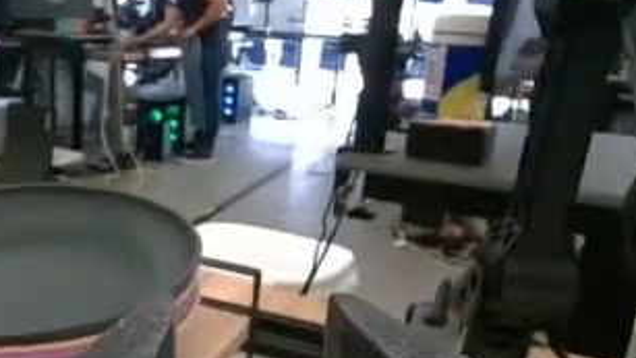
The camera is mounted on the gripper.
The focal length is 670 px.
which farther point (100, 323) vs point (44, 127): point (44, 127)
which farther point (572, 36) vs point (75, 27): point (75, 27)
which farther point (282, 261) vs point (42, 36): point (42, 36)
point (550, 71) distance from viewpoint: 0.60 metres
